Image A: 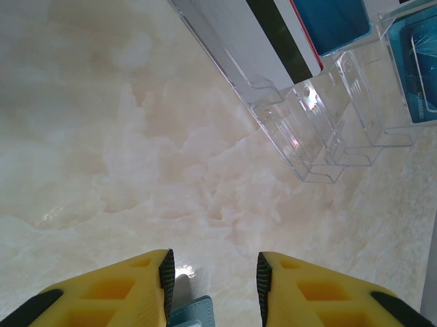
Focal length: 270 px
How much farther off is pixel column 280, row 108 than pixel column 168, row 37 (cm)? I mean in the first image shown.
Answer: Approximately 6.5 centimeters.
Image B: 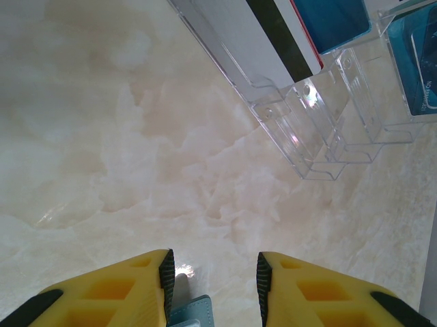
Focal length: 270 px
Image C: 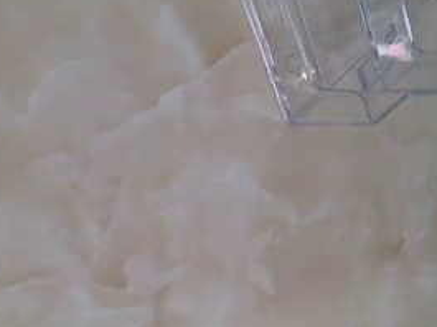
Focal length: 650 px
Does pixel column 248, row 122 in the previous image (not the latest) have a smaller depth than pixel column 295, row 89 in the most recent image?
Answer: Yes.
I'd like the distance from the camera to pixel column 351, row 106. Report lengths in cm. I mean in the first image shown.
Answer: Approximately 28.9 centimeters.
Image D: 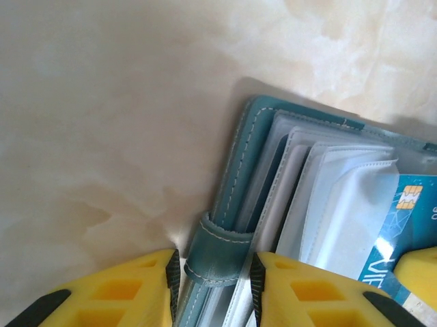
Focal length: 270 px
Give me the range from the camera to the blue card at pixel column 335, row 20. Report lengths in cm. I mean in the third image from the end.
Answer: Approximately 15.1 centimeters.
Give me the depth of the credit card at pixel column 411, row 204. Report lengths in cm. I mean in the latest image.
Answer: Approximately 11.1 centimeters.
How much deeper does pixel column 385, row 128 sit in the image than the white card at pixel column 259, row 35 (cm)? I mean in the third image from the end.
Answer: Approximately 18.6 centimeters.
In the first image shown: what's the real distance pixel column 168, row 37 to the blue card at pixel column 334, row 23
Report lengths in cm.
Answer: Approximately 9.7 centimeters.
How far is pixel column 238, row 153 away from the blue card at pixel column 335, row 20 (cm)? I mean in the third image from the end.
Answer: Approximately 10.4 centimeters.
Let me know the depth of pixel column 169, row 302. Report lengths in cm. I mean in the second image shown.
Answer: Approximately 8.9 centimeters.
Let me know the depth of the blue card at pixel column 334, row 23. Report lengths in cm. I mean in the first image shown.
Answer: Approximately 15.3 centimeters.
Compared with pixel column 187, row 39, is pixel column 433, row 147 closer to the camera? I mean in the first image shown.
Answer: No.
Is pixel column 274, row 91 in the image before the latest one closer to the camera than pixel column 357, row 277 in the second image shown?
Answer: Yes.
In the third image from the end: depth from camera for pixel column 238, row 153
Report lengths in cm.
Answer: Approximately 20.6 centimeters.
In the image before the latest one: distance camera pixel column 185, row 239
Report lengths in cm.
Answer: Approximately 21.4 centimeters.
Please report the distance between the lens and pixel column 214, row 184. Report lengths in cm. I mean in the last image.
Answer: Approximately 8.8 centimeters.
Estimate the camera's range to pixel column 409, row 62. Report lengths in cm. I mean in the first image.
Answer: Approximately 18.3 centimeters.
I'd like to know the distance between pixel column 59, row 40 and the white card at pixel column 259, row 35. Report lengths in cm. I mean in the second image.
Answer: Approximately 10.8 centimeters.
